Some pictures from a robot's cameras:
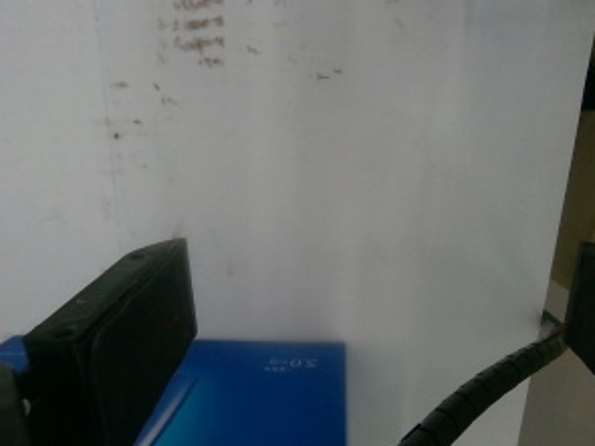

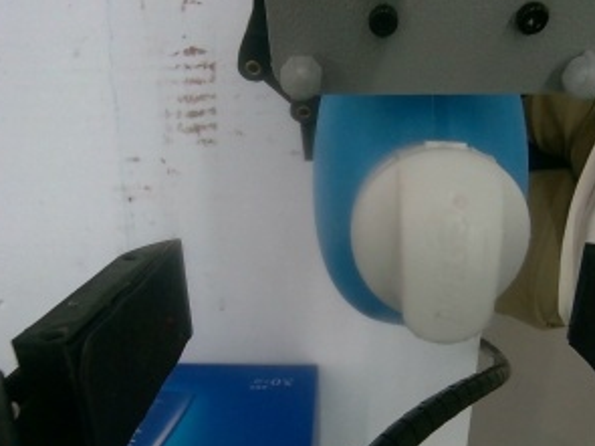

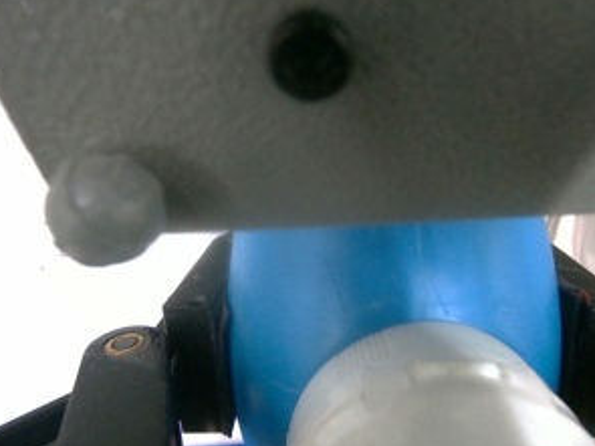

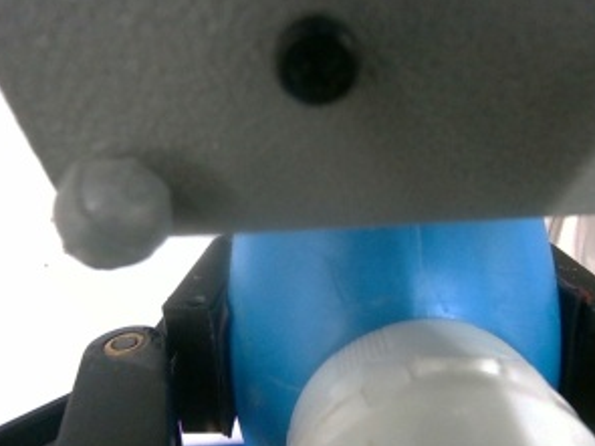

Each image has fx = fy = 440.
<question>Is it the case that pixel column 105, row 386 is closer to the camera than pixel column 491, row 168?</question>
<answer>no</answer>
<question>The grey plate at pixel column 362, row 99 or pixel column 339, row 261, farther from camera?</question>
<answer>pixel column 339, row 261</answer>
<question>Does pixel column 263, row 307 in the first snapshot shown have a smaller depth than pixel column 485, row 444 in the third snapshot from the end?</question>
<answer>yes</answer>
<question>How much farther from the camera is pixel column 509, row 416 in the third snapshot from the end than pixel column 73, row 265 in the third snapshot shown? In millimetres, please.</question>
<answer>718 mm</answer>
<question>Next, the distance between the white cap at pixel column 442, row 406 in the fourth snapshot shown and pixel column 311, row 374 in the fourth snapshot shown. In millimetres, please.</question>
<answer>23 mm</answer>
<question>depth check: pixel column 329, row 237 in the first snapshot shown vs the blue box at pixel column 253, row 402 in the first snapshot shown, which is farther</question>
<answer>pixel column 329, row 237 in the first snapshot shown</answer>
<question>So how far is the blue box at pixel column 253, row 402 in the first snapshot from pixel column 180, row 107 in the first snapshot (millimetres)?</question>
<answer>184 mm</answer>
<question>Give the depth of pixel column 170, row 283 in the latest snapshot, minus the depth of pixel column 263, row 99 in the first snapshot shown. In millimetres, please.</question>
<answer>43 mm</answer>
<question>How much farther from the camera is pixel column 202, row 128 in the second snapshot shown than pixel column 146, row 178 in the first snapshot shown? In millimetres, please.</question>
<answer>48 mm</answer>
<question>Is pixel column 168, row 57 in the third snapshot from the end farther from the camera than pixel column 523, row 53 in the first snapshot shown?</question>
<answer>yes</answer>
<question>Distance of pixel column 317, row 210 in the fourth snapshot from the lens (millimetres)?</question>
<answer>46 mm</answer>
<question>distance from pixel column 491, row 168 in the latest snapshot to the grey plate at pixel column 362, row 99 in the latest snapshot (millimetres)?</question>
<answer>15 mm</answer>
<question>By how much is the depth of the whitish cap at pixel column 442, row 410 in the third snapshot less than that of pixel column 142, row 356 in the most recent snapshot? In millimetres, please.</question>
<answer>21 mm</answer>
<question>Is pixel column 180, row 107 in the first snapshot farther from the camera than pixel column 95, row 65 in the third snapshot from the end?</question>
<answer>no</answer>
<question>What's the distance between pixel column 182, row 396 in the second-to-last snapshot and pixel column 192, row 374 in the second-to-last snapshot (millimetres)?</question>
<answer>5 mm</answer>
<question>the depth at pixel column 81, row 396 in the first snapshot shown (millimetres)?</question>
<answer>64 mm</answer>
